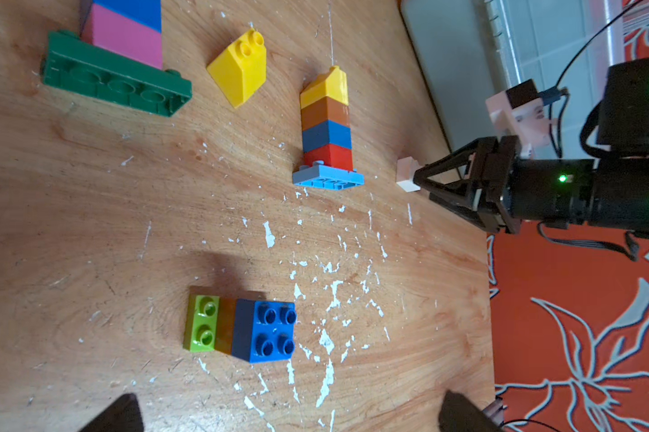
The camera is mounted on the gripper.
> Say right or left: where is the blue brick near [263, 341] relative to the gripper jaws in the photo?
left
> Horizontally in the image, which side of the yellow brick near [236, 70] is the gripper on?
right
> Would a 34 centimeters forward shift leave the gripper's fingertips beyond the yellow brick near [236, 70]? Return a boolean.
true
> As the frame is displayed, does the blue brick near [263, 341] sit down or up from the yellow brick near [236, 70]?
down
